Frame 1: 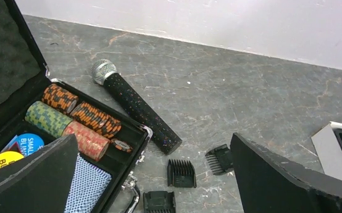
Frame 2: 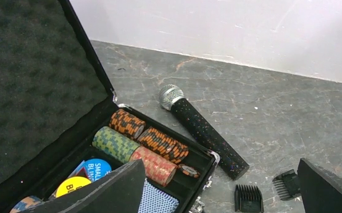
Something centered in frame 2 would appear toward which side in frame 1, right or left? Left
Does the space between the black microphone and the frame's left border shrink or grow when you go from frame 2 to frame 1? Shrink
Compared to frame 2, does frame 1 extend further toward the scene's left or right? Right
